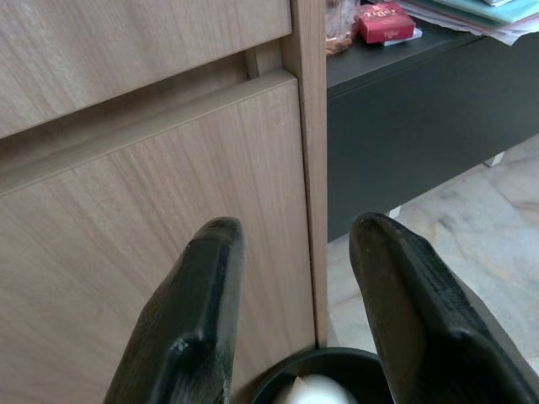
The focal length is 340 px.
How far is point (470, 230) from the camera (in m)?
1.012
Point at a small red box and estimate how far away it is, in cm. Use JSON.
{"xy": [386, 21], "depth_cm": 49.6}
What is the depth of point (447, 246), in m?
0.979
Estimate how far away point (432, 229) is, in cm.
102.9
